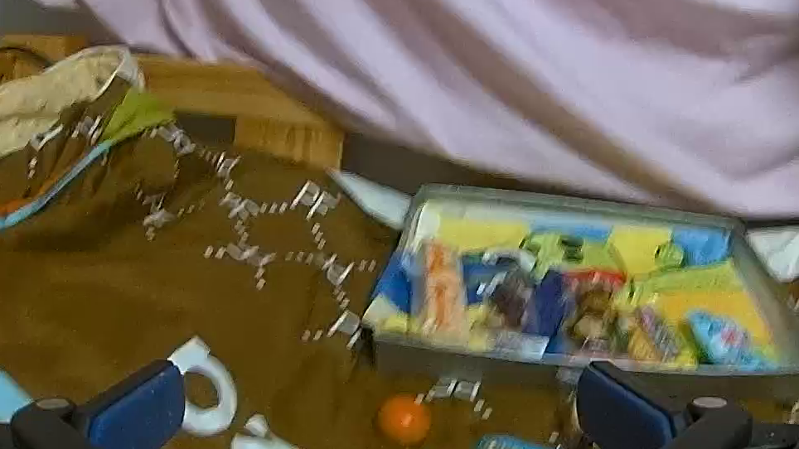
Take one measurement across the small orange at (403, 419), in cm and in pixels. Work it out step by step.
True size ≈ 3.3 cm
Endpoints: (380, 408), (428, 432)
Size in pixels = √((428 - 380)² + (432 - 408)²) = 54 px
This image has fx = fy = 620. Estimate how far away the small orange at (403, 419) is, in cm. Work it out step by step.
Distance = focal length · true size / size in pixels = 620 · 3.3 / 54 = 37.9 cm
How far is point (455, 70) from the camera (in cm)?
60.3
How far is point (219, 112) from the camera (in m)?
0.65
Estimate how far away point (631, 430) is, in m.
0.11
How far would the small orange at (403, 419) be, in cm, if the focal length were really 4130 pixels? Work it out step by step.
Distance = focal length · true size / size in pixels = 4130 · 3.3 / 54 = 252.4 cm
